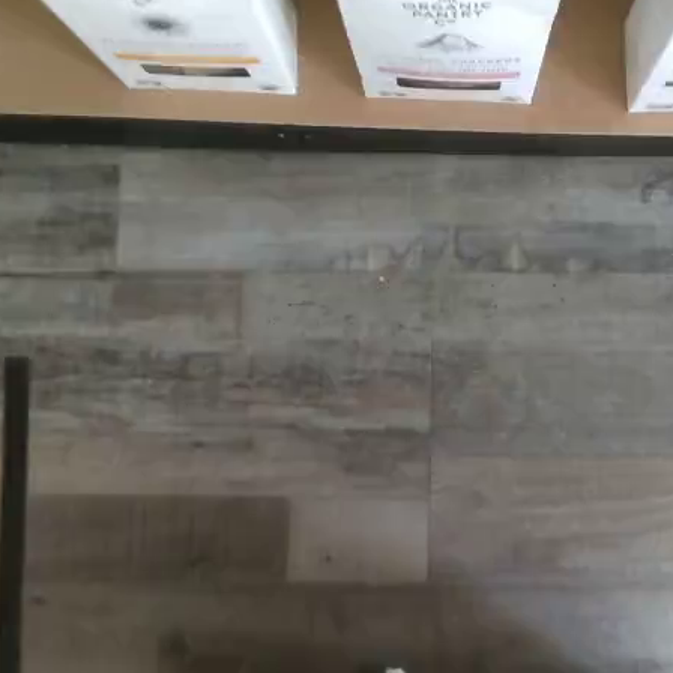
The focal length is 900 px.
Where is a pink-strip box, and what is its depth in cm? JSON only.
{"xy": [446, 20], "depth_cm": 50.9}
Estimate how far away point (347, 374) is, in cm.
70.2
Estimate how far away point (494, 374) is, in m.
0.703
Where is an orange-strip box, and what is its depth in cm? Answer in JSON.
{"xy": [156, 20], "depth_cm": 53.5}
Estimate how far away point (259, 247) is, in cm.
71.1
